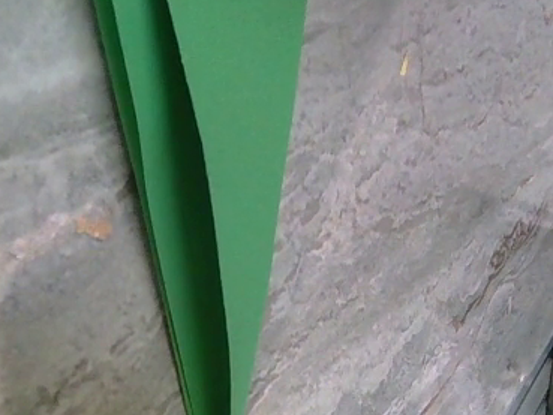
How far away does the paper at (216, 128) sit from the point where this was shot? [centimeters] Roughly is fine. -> 7 cm, roughly.
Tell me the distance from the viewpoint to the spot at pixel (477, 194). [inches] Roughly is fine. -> Maybe 6 in.
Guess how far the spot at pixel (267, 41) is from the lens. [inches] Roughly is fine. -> Around 3 in.
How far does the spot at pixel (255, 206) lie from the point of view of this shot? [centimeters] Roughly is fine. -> Approximately 8 cm.
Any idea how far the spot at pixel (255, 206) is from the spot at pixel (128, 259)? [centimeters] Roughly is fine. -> approx 2 cm
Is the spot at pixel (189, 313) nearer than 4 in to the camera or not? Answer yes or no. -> yes
